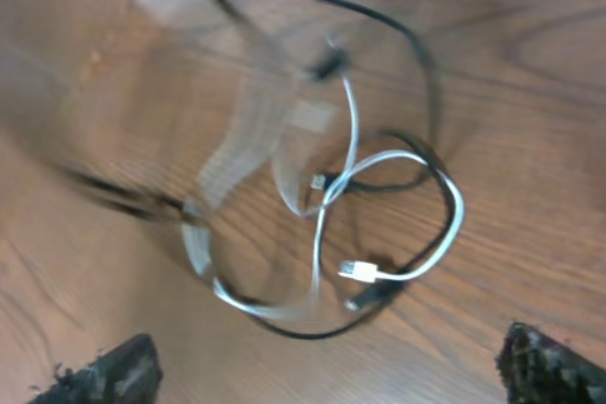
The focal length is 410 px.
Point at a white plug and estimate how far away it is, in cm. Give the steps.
Position in the image: (361, 270)
Endpoints: (339, 272), (376, 272)
Size in the image = 376 - 339 = 37 px
True size ~ 3.2 cm
Distance = focal length * true size / size in the image = 410 * 3.2 / 37 = 35.5 cm
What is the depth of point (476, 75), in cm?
33.3
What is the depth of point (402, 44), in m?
0.388
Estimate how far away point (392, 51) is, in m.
0.391
